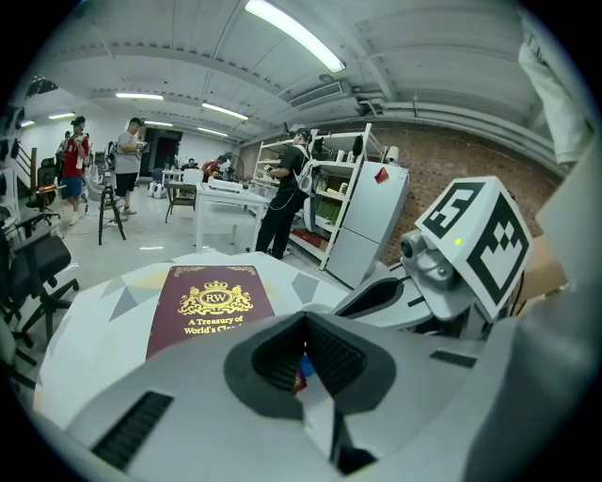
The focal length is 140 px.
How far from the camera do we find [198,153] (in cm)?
442.3

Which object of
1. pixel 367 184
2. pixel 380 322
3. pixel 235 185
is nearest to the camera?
pixel 380 322

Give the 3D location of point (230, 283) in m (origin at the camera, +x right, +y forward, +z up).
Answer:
(-0.109, 0.204, -0.066)

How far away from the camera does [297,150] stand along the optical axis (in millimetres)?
1315

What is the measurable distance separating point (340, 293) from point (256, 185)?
11.530ft

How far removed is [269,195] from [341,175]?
1.474 meters

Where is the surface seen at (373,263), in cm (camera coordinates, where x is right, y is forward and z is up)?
(90.6, 162.3, -26.4)

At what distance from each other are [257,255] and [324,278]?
1.501 meters

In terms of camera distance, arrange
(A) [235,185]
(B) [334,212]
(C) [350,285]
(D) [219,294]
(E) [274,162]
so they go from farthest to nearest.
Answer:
(E) [274,162]
(B) [334,212]
(C) [350,285]
(A) [235,185]
(D) [219,294]

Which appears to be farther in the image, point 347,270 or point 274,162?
point 274,162

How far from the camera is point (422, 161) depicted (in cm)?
138.3

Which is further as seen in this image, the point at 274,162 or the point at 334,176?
the point at 274,162

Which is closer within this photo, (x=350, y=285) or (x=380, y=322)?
(x=380, y=322)

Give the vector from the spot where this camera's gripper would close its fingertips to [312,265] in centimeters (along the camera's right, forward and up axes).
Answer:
(16.8, 188.7, -29.2)

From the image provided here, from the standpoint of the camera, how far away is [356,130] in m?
2.023

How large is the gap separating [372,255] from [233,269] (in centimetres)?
153.0

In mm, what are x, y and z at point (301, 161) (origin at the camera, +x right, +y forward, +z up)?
(10, 1329, 821)

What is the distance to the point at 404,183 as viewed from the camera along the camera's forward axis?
1.196 meters

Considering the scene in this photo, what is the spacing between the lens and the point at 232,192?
1125mm

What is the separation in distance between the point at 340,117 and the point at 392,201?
2060mm

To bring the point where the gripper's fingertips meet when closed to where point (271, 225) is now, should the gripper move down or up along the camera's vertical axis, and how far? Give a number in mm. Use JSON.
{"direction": "up", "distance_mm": 231}

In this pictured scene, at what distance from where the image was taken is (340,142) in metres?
1.779

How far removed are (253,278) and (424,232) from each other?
241 millimetres

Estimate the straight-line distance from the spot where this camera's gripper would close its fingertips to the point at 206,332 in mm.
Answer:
121

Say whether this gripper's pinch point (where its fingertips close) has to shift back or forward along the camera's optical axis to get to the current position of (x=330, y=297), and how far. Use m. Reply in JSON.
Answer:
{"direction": "forward", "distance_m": 0.205}

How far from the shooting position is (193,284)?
0.569 feet

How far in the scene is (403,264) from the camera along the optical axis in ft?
0.412
